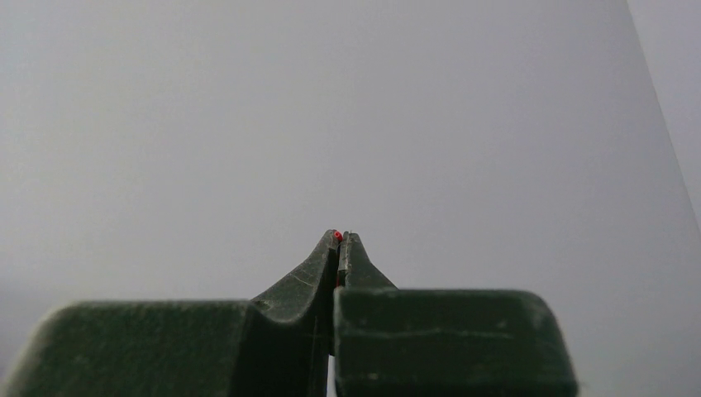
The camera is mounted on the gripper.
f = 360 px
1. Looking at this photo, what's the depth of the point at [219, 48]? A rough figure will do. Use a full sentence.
The distance from the camera to the point at [219, 48] is 45 cm.
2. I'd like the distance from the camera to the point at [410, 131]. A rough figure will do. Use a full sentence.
From where the picture was taken, the point at [410, 131] is about 47 cm away.
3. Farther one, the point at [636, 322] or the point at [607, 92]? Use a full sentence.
Comparing the point at [607, 92] and the point at [636, 322], the more distant object is the point at [636, 322].
